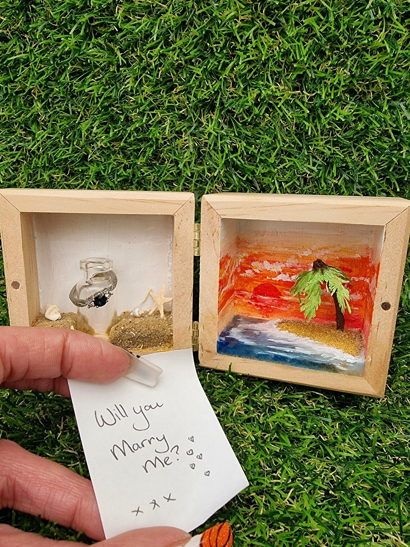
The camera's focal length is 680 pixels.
How far should the jaws open to grab the glass vial? In m, please. -> 0.016 m
Grasp planning: width of the white paper note? In m, please. -> 0.048 m
Before I do anything, I need to know how wide the starfish is. In m, please. -> 0.010 m
